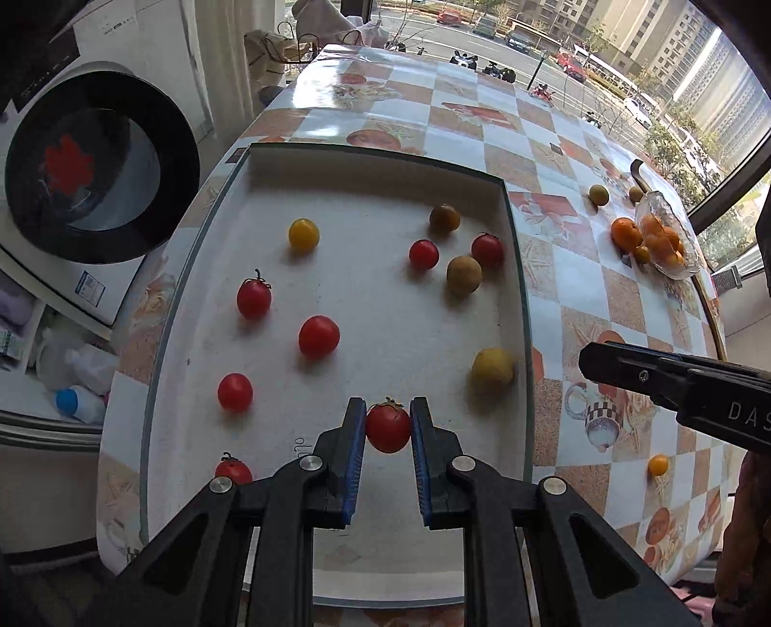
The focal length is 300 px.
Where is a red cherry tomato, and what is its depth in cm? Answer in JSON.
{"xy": [387, 427], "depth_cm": 11.5}
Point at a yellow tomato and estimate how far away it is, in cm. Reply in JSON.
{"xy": [303, 235], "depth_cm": 18.0}
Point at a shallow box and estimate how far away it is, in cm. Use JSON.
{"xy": [511, 269], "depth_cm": 19.0}
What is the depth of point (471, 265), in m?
0.185
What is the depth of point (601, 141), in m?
0.352
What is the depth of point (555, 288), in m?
0.221
